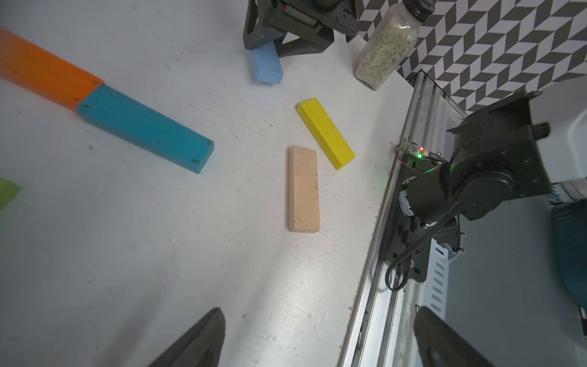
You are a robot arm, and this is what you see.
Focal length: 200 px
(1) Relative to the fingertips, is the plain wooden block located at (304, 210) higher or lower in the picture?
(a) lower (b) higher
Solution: (b) higher
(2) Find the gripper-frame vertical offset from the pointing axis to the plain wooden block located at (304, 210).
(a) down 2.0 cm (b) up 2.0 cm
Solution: (a) down 2.0 cm
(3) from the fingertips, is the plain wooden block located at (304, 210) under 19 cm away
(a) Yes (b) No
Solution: (a) Yes
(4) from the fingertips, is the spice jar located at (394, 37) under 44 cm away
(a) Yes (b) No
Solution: (a) Yes
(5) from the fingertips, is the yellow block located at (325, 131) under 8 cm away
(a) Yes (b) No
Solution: (b) No
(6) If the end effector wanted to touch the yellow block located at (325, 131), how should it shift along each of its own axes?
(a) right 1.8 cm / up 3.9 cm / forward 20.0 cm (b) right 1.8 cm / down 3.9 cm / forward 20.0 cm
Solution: (a) right 1.8 cm / up 3.9 cm / forward 20.0 cm
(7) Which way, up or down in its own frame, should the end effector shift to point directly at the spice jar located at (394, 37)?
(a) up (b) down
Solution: (a) up
